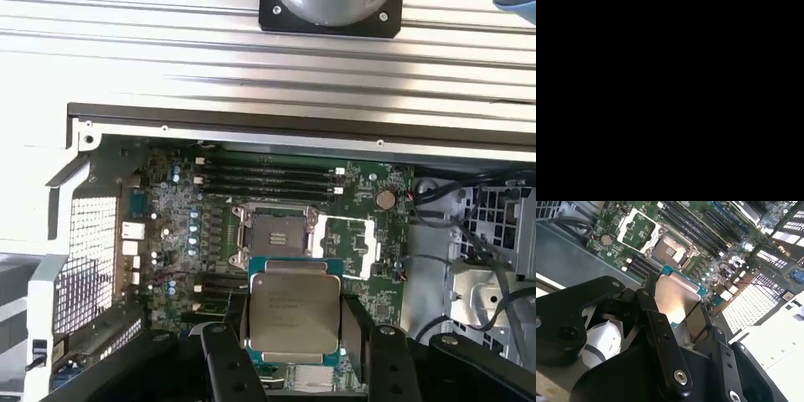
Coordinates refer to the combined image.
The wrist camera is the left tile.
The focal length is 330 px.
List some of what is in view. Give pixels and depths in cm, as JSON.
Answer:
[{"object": "motherboard", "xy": [194, 218], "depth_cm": 36.5}]

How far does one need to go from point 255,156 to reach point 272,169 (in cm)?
2.4

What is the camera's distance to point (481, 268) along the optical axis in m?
0.29

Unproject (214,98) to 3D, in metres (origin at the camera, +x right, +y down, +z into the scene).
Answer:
(-0.035, -0.069, 0.212)

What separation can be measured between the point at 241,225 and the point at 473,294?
22.8cm

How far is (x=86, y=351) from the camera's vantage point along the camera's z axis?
269 millimetres

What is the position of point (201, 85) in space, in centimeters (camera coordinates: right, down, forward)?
(-4.3, -7.7, 21.2)

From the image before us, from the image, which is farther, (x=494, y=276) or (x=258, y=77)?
(x=494, y=276)

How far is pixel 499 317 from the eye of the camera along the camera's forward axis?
0.28 metres

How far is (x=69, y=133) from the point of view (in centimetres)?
21.5

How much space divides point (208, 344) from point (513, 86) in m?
0.24

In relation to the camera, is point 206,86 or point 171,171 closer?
point 206,86

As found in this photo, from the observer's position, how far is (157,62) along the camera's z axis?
0.690 feet

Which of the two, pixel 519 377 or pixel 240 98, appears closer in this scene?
pixel 519 377

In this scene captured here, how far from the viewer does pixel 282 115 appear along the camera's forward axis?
21.2 centimetres

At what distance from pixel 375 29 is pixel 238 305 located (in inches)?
7.38

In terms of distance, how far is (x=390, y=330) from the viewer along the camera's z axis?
0.11 m

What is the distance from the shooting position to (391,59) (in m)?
0.21
